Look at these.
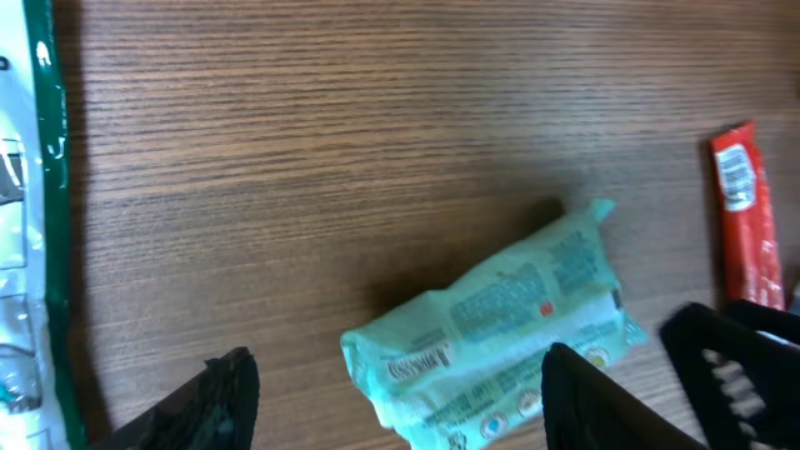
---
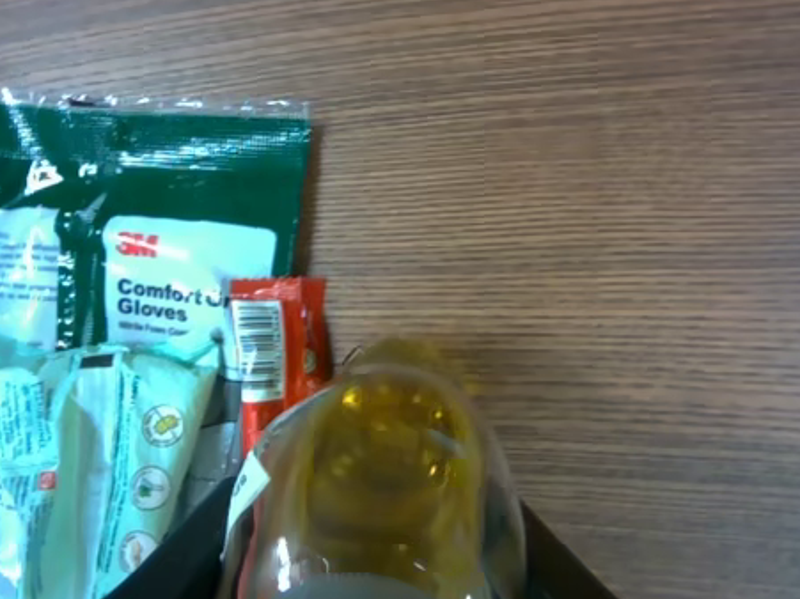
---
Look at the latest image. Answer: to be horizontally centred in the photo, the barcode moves right.
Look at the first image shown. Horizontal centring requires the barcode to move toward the left.
